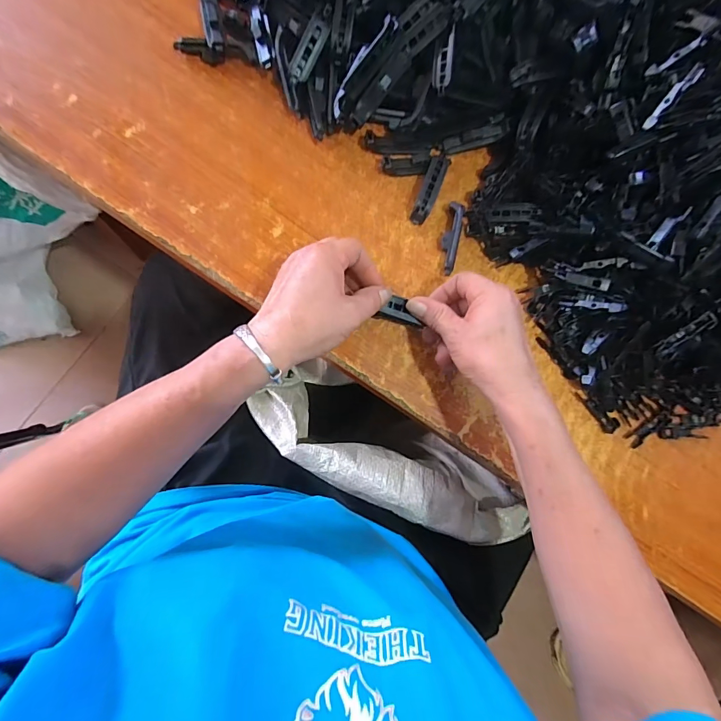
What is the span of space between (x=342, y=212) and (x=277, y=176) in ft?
0.233

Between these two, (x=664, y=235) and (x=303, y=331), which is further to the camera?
(x=664, y=235)

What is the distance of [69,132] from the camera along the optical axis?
0.352 meters

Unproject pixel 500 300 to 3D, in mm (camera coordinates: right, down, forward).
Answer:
(110, -47, 308)

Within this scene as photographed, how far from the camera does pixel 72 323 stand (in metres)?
0.863

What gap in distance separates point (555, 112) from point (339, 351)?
320mm

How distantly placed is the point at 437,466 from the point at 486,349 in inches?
11.37

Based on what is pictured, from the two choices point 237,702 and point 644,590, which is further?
point 644,590

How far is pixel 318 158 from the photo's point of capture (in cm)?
39.3

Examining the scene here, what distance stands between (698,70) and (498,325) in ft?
0.914

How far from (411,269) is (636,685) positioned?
35.1 cm

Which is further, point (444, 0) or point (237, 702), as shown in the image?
point (444, 0)

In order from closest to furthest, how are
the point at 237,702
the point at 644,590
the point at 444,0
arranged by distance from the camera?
the point at 237,702 < the point at 644,590 < the point at 444,0

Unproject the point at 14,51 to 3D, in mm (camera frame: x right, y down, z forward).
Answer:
(-315, -282, 357)

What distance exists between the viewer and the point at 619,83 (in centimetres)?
36.2

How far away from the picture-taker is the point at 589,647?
0.265 meters

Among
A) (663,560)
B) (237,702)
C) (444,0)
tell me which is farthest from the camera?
(663,560)

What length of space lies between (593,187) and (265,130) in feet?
1.054

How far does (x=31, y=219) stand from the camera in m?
0.708

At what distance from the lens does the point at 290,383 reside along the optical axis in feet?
1.668

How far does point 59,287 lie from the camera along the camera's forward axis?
0.850 meters

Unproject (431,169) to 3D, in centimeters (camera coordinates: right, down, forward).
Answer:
(7.1, -19.2, 39.3)

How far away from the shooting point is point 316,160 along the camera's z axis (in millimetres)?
392
